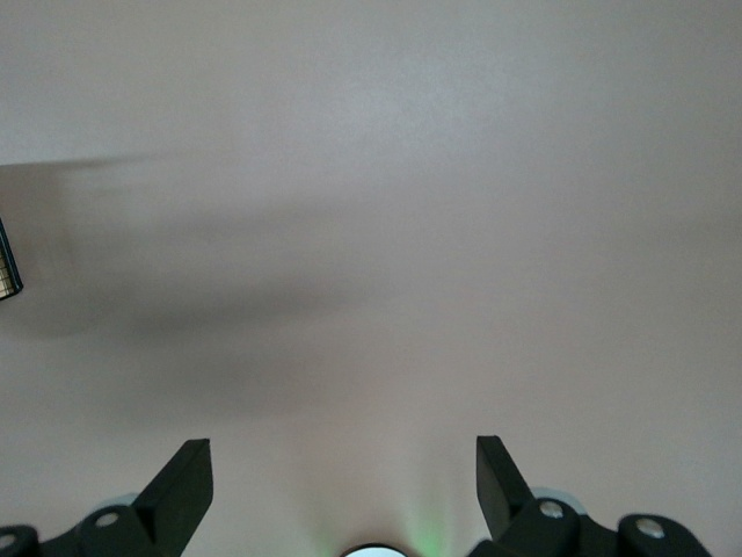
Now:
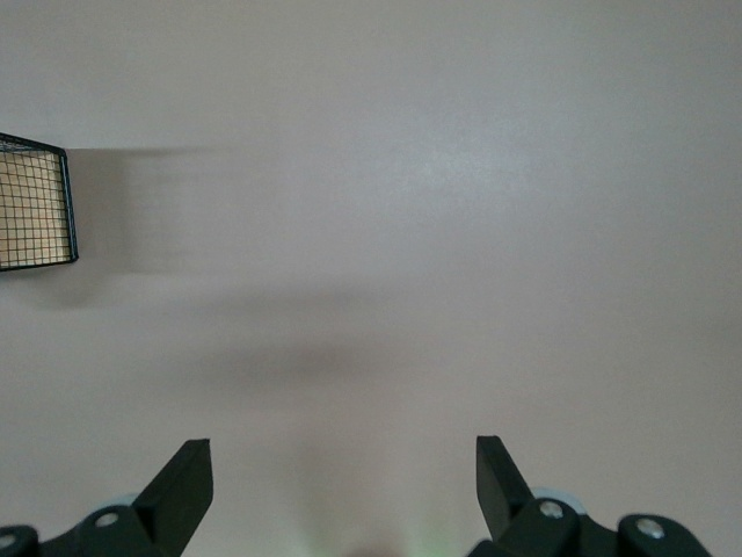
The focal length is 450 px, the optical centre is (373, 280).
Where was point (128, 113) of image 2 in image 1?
[48, 117]
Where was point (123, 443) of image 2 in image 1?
[111, 465]
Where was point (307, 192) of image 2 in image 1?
[270, 190]
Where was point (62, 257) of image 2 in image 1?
[4, 290]
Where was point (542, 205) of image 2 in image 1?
[520, 183]
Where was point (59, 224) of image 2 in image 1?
out of view
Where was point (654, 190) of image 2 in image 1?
[633, 158]
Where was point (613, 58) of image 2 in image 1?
[590, 15]
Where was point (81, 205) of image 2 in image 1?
[15, 228]
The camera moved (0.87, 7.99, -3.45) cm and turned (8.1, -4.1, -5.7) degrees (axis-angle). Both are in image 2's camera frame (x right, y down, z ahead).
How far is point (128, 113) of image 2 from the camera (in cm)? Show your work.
In image 1: (48, 117)
Lens distortion: small
With the camera's turn undone = (48, 117) rotated by (-8.1, 4.1, 5.7) degrees = (120, 165)
Shift in y = 165 - 113 = 52 px
Pixels from centre = 165 - 280 = -115 px
Depth = (focal length × move down - pixels from centre × move ahead) / shift = (450 × 7.99 - (-115) × (-3.45)) / 52 = (3595.5 - 396.75) / 52 = 3198.75 / 52 = 61.5 cm
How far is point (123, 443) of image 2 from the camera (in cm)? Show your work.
In image 1: (111, 465)
Lens distortion: small
With the camera's turn undone = (111, 465) rotated by (-8.1, 4.1, 5.7) degrees = (117, 508)
Shift in y = 508 - 443 = 65 px
Pixels from centre = 508 - 280 = 228 px
Depth = (focal length × move down - pixels from centre × move ahead) / shift = (450 × 7.99 - 228 × (-3.45)) / 65 = (3595.5 - (-786.6)) / 65 = 4382.1 / 65 = 67.4 cm
